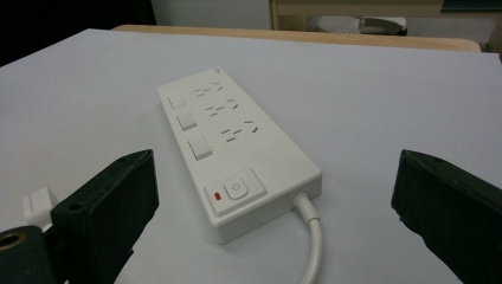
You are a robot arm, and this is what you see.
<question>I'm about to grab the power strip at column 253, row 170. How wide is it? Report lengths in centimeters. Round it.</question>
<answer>8 centimeters</answer>
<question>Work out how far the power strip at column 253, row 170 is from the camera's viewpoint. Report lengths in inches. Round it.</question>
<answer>8 inches</answer>
